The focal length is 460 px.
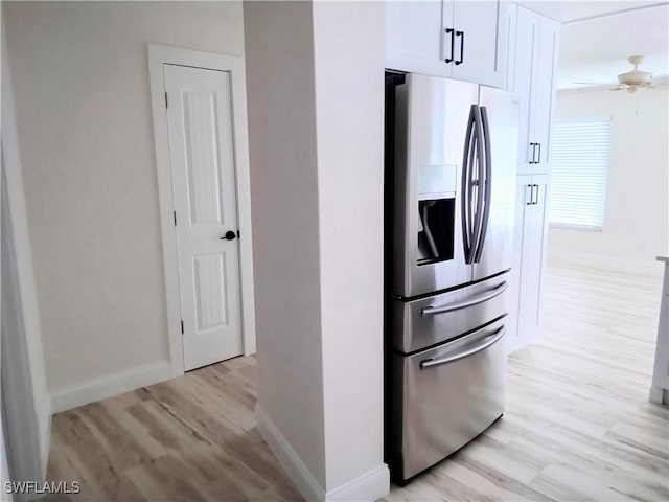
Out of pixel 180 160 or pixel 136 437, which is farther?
pixel 180 160

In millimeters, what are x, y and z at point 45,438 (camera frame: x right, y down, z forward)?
(-1478, 960, 2377)

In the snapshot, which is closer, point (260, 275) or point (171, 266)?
point (260, 275)

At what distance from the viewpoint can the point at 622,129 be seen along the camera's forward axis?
6.12 metres

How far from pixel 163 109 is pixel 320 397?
2132 mm

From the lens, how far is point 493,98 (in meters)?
2.16

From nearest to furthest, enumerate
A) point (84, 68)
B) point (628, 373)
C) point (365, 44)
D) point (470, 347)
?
1. point (365, 44)
2. point (470, 347)
3. point (84, 68)
4. point (628, 373)

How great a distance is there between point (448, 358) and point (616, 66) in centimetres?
468

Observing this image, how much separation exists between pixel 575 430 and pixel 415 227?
5.08 ft

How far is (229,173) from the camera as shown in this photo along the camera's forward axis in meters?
3.34

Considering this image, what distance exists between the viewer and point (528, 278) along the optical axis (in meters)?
3.41

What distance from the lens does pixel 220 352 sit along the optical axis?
3.46 meters

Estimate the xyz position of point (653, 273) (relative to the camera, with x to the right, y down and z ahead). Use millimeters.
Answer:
(4085, 288, 5945)

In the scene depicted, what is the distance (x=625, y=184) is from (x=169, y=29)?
19.3ft

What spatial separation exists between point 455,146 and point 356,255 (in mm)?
662

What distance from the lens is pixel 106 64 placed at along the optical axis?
2.73 m

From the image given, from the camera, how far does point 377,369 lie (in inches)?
77.1

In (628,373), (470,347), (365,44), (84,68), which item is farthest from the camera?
(628,373)

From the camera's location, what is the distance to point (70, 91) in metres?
2.63

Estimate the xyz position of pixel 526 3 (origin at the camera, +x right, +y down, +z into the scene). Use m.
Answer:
(1.21, -1.56, 2.93)

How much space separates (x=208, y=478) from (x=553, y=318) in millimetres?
3420

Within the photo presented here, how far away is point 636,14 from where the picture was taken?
322cm
